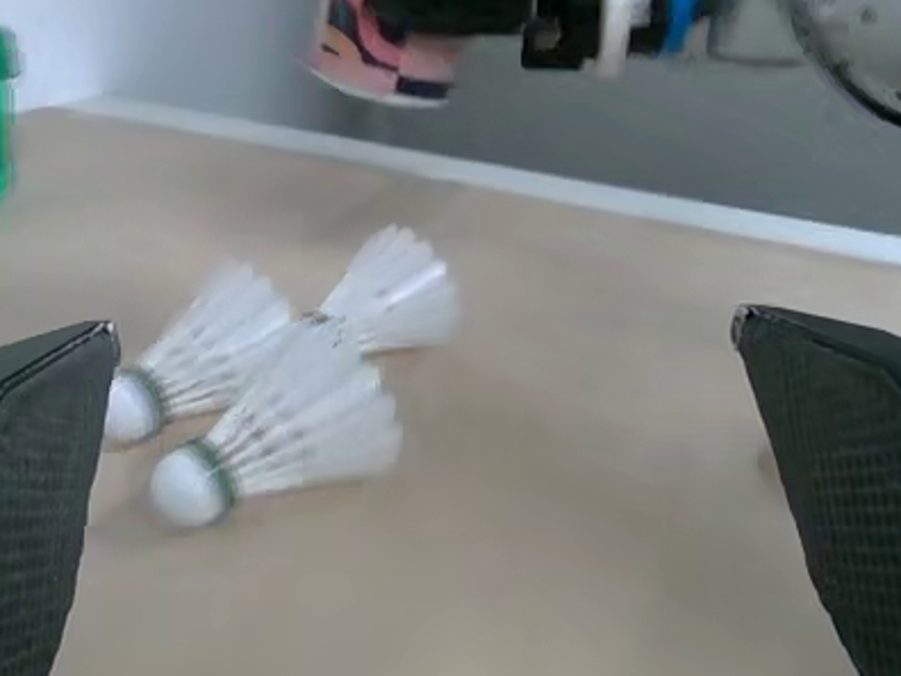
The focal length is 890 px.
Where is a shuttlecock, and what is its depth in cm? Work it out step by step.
Location: (312, 424)
Opposite edges: (217, 520), (373, 369)
Span in the image = √((373 - 217)² + (520 - 369)²) = 217 px
Actual span ≈ 7.3 cm
Distance from the camera = focal length · actual span / span in the image = 890 · 7.3 / 217 = 29.9 cm
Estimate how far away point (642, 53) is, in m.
0.429
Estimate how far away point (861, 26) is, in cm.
37.2
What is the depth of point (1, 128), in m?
0.539
